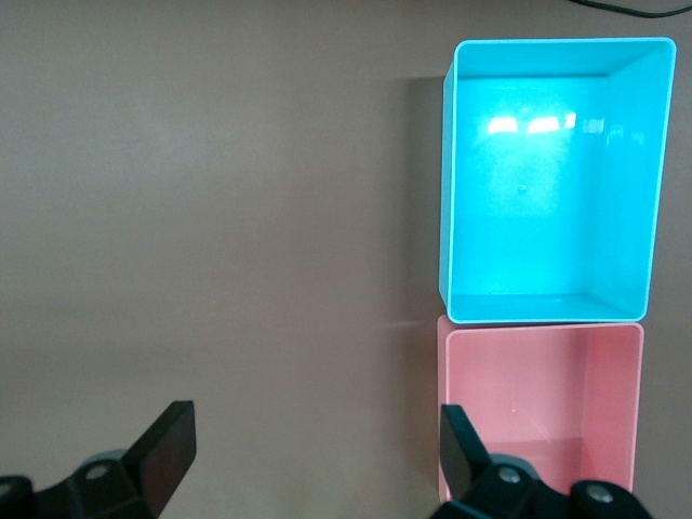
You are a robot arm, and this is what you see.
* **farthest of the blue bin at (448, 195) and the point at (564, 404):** the point at (564, 404)
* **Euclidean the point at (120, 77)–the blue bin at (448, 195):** 46 cm
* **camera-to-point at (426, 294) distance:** 60 cm
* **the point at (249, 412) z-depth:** 63 cm
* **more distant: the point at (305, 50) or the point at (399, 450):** the point at (399, 450)
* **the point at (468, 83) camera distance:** 55 cm
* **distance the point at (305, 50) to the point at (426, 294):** 37 cm
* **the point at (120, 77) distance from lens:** 56 cm
